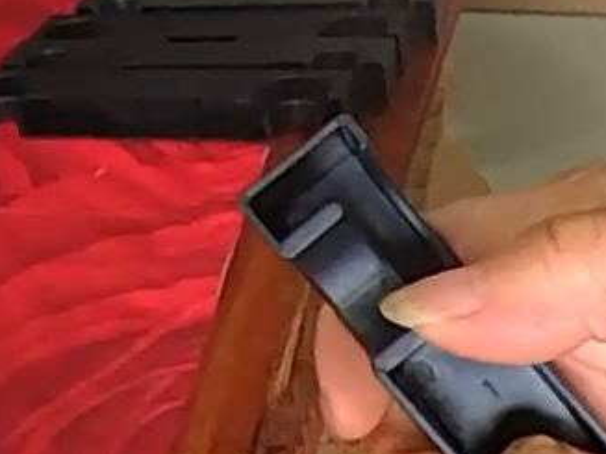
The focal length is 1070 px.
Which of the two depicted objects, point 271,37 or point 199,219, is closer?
point 199,219

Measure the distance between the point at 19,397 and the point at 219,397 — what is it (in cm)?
7.1

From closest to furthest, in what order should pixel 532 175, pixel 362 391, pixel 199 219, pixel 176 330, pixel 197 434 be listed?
1. pixel 362 391
2. pixel 197 434
3. pixel 176 330
4. pixel 199 219
5. pixel 532 175

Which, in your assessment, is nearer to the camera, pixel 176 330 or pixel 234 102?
pixel 176 330

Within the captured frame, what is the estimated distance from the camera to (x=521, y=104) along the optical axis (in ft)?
4.766

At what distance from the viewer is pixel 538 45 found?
1465 mm

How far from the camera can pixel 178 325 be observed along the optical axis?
0.390m

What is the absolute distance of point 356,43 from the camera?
0.511 m

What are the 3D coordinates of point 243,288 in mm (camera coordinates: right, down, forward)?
(-22, 23, 403)

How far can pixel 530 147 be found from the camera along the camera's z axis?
1480mm

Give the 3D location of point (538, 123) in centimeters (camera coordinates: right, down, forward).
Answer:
(32.6, -14.4, 146.9)

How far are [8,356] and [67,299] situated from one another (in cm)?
3.3

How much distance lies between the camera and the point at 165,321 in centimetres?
39.3

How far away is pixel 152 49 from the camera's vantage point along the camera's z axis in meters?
0.530

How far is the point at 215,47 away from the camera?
51.9 cm

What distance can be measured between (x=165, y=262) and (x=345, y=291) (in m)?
0.236

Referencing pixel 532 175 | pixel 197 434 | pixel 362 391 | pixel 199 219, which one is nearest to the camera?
pixel 362 391

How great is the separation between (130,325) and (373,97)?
165 mm

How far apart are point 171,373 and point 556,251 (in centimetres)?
22.8

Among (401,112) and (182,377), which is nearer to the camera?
(182,377)

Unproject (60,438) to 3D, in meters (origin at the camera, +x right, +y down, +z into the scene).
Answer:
(-0.080, 0.069, 0.357)

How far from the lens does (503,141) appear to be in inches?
57.57

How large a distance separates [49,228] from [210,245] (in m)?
0.078
